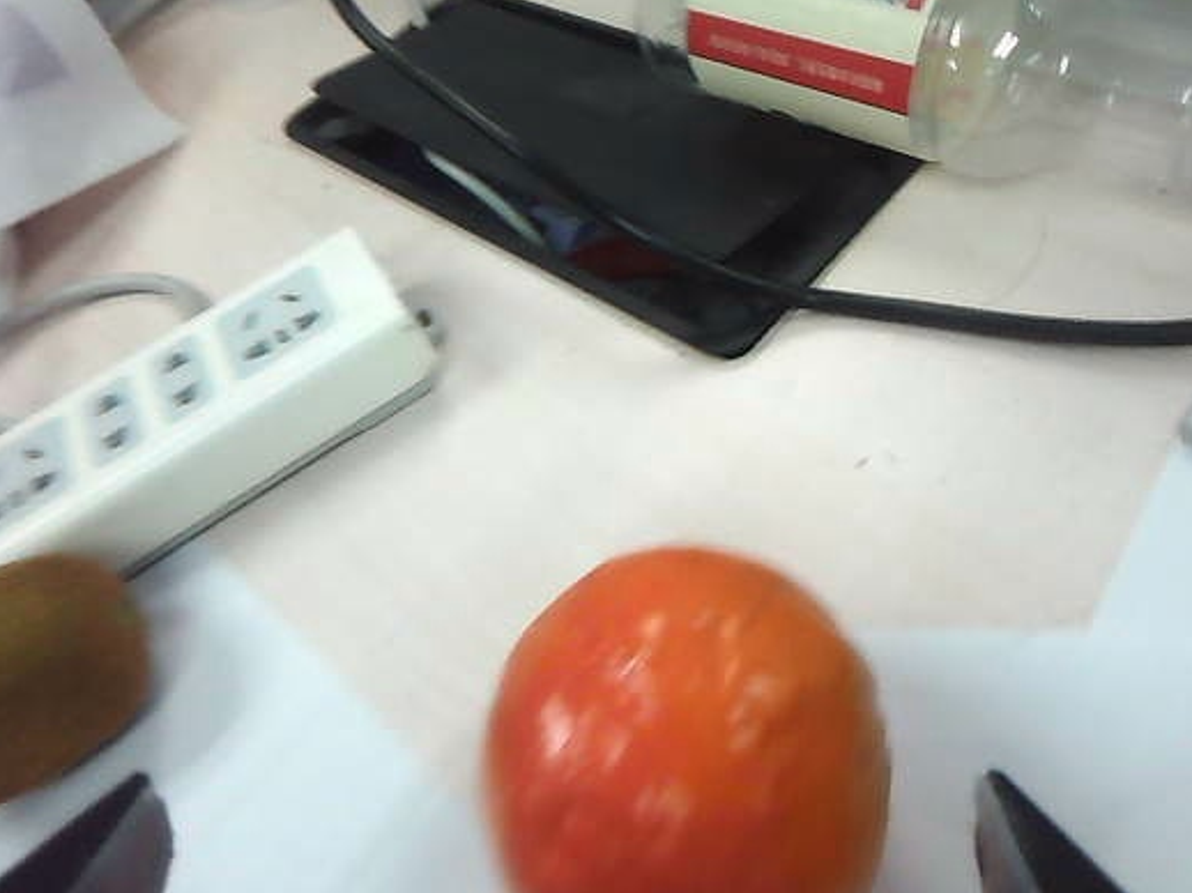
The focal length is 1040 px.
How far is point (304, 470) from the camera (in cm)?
33.0
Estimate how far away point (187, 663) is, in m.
0.296
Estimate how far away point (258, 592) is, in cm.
30.5
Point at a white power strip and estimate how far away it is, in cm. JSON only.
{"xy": [123, 470], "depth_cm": 30.1}
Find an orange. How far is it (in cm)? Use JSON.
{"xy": [689, 772], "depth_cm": 16.5}
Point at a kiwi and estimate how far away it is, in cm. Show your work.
Location: (31, 650)
Edge pixels: (33, 558), (33, 788)
Size in the image = 788 - 558 = 230 px
Physical size: about 5.8 cm
Depth = focal length * physical size / size in the image = 1040 * 5.8 / 230 = 26.2 cm
